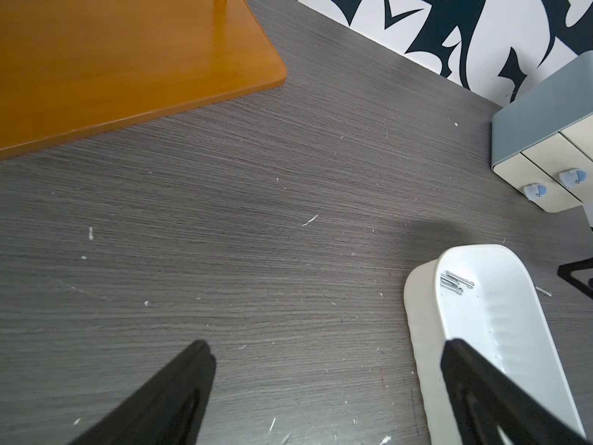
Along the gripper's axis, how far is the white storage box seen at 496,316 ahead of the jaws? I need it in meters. 0.181 meters
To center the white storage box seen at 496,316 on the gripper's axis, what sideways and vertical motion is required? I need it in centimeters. right: 23.7 centimeters, down: 18.0 centimeters
